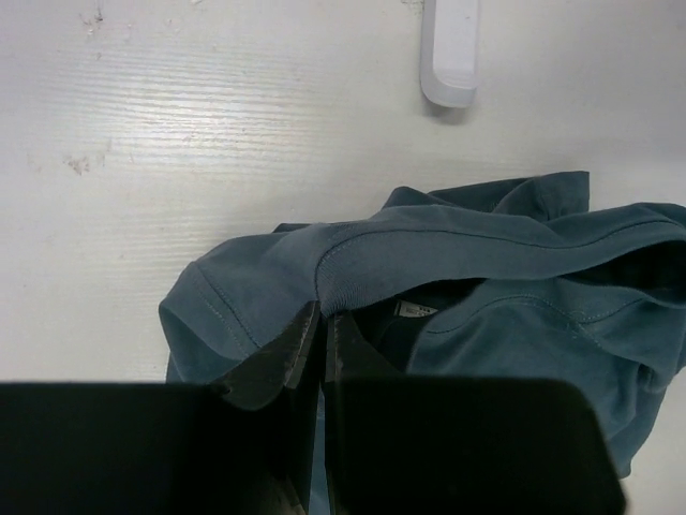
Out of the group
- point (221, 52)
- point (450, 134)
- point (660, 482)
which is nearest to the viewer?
point (221, 52)

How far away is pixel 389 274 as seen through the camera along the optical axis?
14.9 cm

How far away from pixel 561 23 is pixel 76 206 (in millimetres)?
345

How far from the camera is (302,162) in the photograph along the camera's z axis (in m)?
0.274

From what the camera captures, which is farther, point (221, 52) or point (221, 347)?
point (221, 52)

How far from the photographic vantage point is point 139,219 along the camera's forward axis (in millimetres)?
264

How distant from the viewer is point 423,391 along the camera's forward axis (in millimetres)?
34

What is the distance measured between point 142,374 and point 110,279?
6.5 cm

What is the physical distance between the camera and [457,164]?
0.288 meters

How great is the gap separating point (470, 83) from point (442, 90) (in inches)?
0.75

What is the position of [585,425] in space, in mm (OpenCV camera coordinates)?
(20, 13, 34)

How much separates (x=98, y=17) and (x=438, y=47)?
0.208 metres

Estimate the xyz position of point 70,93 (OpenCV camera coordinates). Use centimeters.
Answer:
(-16.3, -10.3, 25.2)

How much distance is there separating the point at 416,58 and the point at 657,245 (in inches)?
7.12

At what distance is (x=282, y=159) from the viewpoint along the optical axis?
0.272 meters

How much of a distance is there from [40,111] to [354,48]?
198 mm

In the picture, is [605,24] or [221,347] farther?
[605,24]

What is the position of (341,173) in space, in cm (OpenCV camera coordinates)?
(0.2, -6.0, 27.8)

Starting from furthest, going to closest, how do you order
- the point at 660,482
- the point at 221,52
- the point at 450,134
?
the point at 660,482
the point at 450,134
the point at 221,52

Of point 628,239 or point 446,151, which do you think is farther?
point 446,151

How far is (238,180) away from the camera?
0.270 meters

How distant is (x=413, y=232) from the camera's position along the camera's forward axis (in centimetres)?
16.1

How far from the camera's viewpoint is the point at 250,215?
0.273 metres
